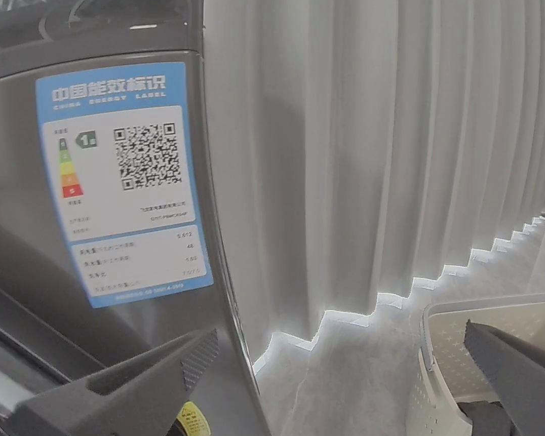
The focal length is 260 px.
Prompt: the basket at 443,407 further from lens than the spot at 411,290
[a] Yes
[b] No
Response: b

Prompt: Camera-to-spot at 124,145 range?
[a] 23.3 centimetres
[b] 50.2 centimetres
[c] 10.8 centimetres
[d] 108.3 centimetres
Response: c

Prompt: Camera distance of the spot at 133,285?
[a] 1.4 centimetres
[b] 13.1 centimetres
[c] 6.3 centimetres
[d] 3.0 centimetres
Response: b

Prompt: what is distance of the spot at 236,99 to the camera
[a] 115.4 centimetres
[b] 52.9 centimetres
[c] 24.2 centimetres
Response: b

